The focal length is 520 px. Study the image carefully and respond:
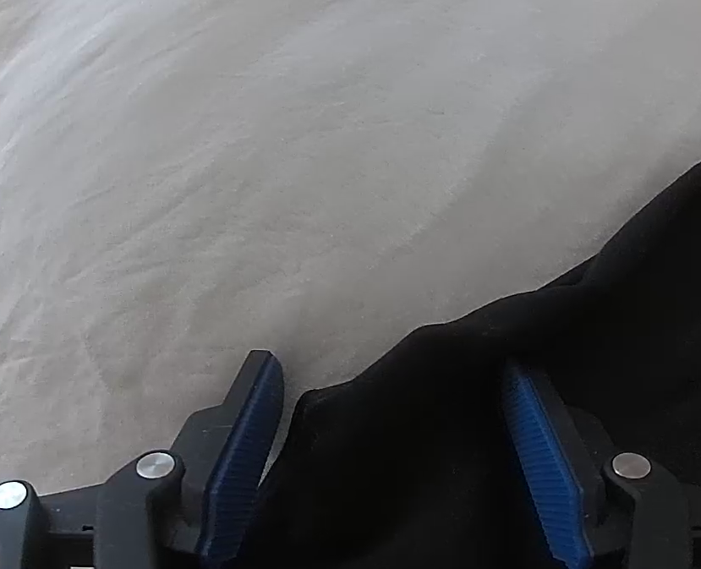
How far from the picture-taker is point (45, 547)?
0.065 m

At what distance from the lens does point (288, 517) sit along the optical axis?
0.123 metres

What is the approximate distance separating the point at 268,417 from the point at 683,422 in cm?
10.6

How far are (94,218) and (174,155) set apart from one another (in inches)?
1.30

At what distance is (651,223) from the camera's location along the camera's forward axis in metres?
0.126

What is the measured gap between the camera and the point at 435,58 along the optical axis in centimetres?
15.5

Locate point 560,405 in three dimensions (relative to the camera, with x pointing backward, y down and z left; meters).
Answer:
(-0.092, 0.024, -0.039)

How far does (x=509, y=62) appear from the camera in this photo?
153 mm

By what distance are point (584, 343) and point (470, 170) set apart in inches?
2.30

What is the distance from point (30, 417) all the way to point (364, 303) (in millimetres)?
111

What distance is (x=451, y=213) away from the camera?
141mm

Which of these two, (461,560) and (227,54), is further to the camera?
(227,54)

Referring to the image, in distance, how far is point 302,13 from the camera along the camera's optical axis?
0.165 meters

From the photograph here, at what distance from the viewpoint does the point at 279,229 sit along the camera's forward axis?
5.70 inches

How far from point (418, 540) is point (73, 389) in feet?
0.348

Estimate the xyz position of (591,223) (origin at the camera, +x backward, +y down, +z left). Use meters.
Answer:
(-0.137, -0.017, -0.068)

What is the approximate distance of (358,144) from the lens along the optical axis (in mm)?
149

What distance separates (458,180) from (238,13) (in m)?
0.102

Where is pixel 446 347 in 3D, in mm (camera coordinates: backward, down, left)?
(-114, 14, -21)

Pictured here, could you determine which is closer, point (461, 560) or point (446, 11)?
point (461, 560)
